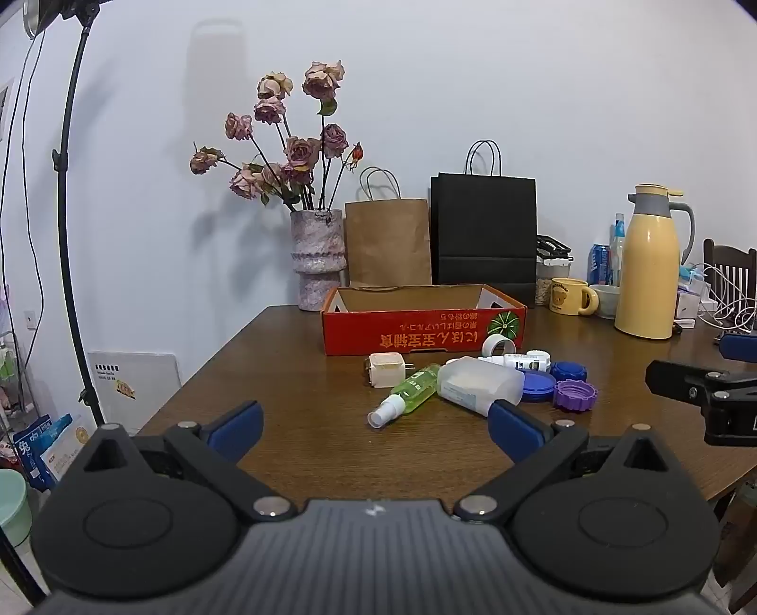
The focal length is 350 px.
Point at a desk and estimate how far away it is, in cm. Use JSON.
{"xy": [294, 440], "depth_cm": 32.8}
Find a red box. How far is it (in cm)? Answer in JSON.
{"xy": [423, 326], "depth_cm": 53.8}
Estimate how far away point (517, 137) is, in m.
0.837
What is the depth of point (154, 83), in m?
0.760
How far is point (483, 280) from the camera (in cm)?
82.1
